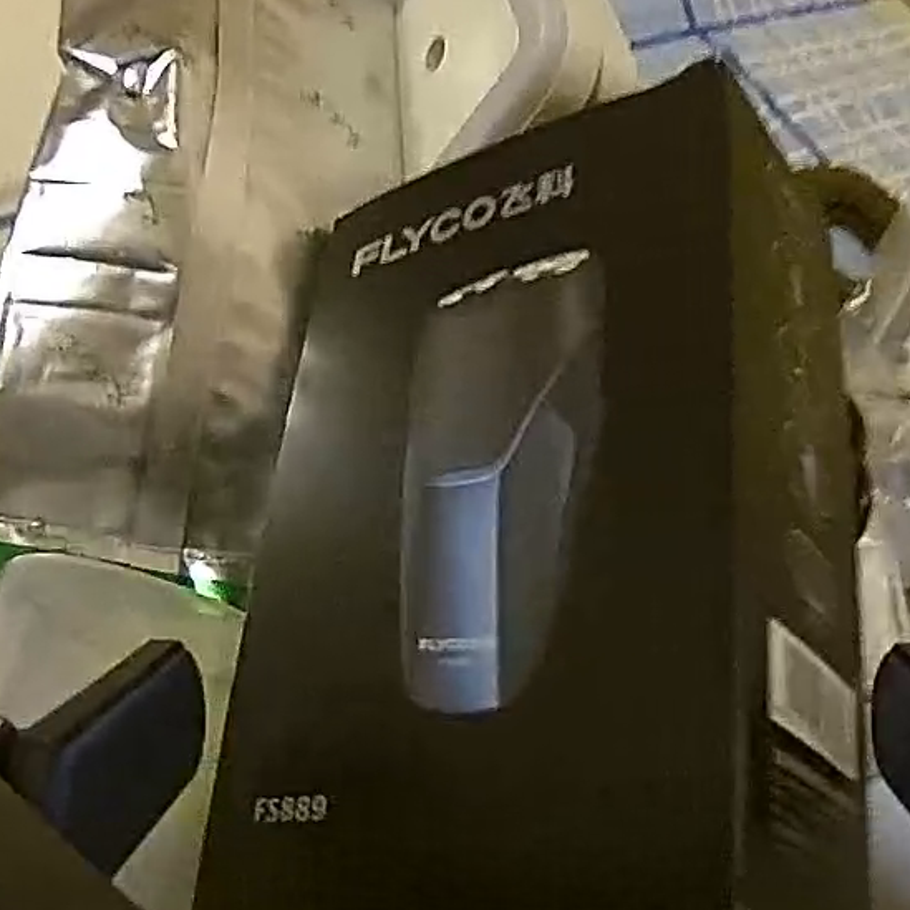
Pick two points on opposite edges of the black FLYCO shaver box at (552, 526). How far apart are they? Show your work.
Physical size ~ 8.2 cm
Edges: (265, 536), (855, 517)
Size in the image = sqrt((855 - 265)**2 + (536 - 517)**2) = 590 px
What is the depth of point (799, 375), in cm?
16.4
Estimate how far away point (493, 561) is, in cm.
15.0
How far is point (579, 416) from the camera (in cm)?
15.6
